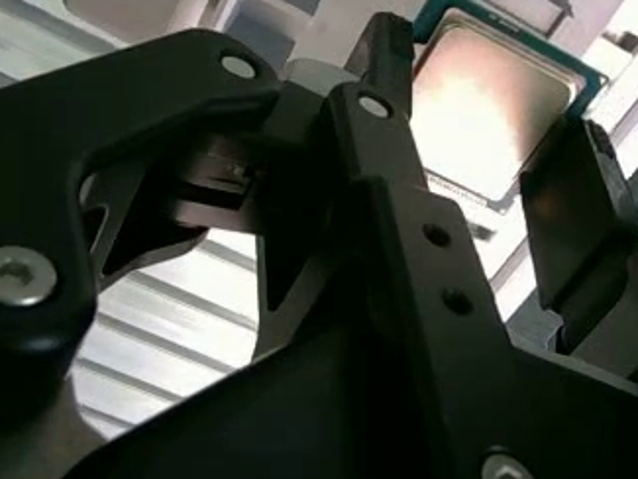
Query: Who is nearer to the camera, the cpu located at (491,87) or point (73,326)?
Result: Point (73,326), it seems.
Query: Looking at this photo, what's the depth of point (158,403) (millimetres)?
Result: Maybe 497mm.
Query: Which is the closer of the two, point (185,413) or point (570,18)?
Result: Closer: point (185,413)
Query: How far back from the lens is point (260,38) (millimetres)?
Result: Somewhere near 320mm.
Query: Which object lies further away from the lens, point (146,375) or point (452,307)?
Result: Point (146,375).
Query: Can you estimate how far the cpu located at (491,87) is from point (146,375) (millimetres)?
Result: About 381mm, straight-line.
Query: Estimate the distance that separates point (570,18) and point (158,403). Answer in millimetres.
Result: Around 337mm, point to point.
